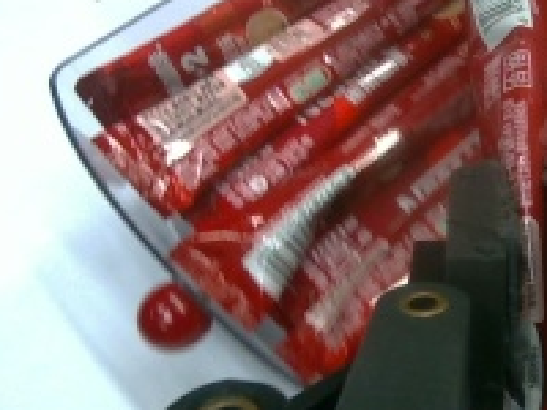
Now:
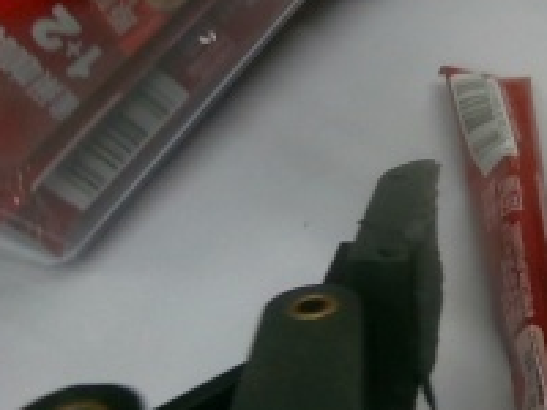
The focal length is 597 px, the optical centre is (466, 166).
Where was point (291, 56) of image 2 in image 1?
out of view
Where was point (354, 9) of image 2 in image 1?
out of view
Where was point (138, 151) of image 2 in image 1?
hidden
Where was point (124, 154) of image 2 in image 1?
hidden
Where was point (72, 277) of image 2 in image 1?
out of view
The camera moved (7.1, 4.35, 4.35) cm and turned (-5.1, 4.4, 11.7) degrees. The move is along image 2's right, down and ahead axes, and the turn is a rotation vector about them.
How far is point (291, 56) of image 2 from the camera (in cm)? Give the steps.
Match in image 1: out of view, so can't triangulate
Depth by eye ≈ 17.1 cm
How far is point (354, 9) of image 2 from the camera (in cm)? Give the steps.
Match in image 1: out of view, so can't triangulate
Depth by eye ≈ 18.5 cm
